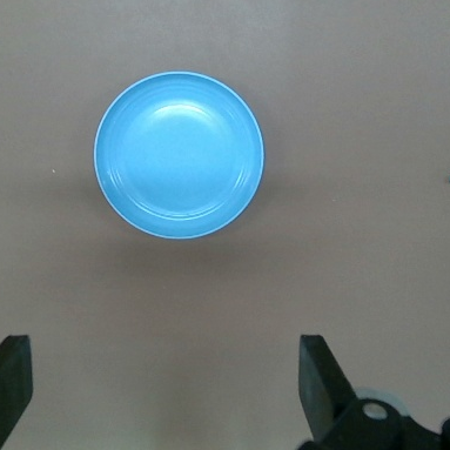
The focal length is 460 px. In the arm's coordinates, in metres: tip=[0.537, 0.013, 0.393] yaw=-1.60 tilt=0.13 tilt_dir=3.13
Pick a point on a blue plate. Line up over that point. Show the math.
Blue plate: at (179, 155)
Spot straight below the gripper: (185, 154)
Gap right in the picture ≈ -0.008 m
Gap up in the picture ≈ -0.001 m
Picture right, in the arm's axes = (cos(yaw), sin(yaw)) = (cos(-1.60), sin(-1.60)) = (-0.029, -1.000)
Picture up, in the arm's axes = (-sin(yaw), cos(yaw)) = (1.000, -0.029)
Move = gap right * picture right + gap up * picture up = -0.008 * (-0.029, -1.000) + (-0.001) * (1.000, -0.029) = (-0.001, 0.008) m
New position = tip + move = (0.537, 0.013) + (-0.001, 0.008) = (0.536, 0.021) m
Distance to move = sqrt((-0.001)^2 + 0.008^2) = 0.008 m
Lined up already (within 0.02 m)? 0.008 < 0.02, so yes
